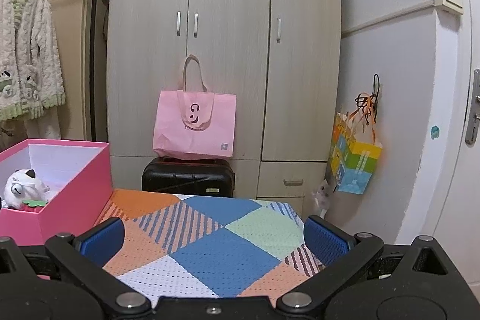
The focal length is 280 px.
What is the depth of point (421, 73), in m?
0.604
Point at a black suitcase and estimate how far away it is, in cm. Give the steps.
Pixel: (188, 179)
Edges: (142, 173), (235, 178)
Apparent size = √((235 - 142)² + (178 - 173)²) = 93 px
Physical size ≈ 35.8 cm
Depth = focal length × physical size / apparent size = 280 × 35.8 / 93 = 107.8 cm
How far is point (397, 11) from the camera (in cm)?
68.6
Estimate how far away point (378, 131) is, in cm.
85.4
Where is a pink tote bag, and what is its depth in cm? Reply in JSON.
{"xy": [195, 125], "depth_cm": 109.9}
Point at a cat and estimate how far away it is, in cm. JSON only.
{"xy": [24, 188], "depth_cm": 38.5}
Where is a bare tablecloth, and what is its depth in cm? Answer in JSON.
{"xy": [218, 245], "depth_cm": 42.1}
